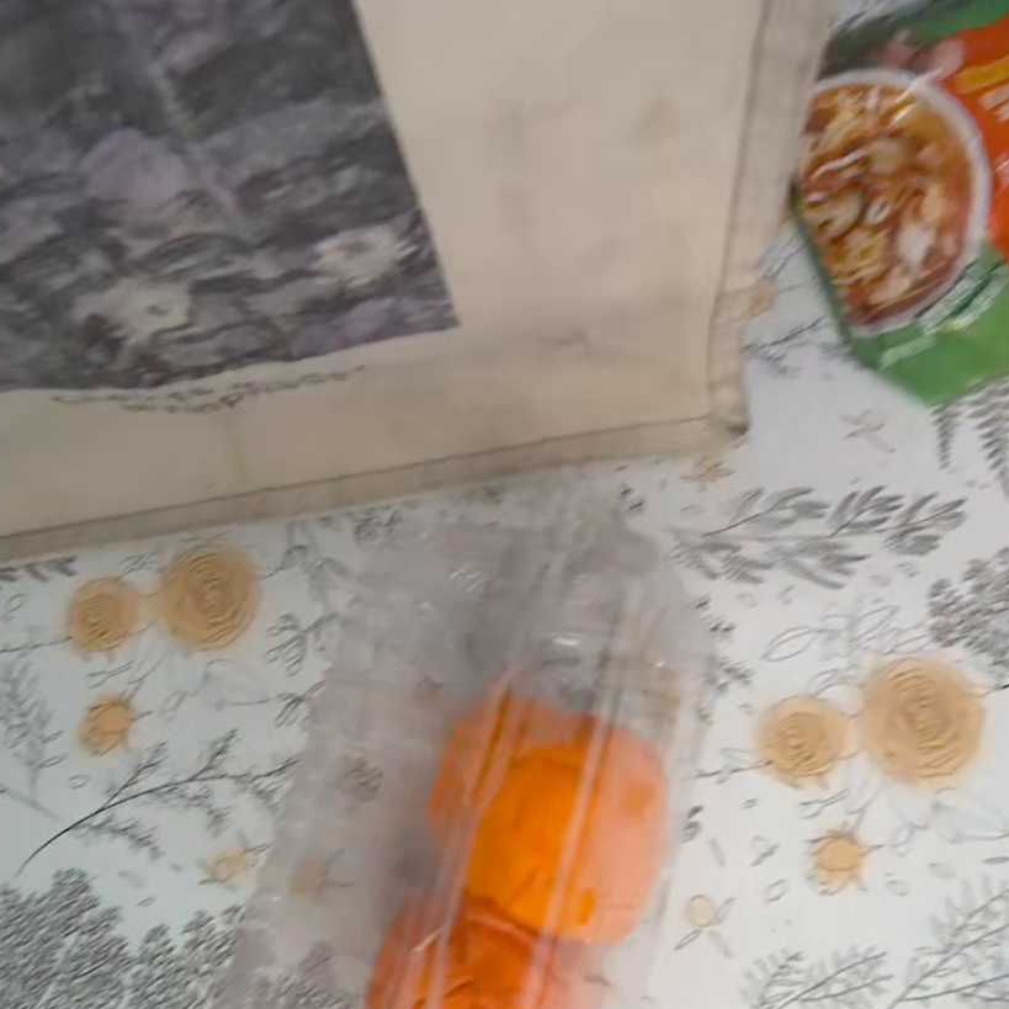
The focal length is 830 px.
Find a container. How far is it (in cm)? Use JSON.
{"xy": [444, 943], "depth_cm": 21.7}
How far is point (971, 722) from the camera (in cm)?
28.4
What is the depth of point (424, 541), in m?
0.310
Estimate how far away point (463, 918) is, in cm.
21.5
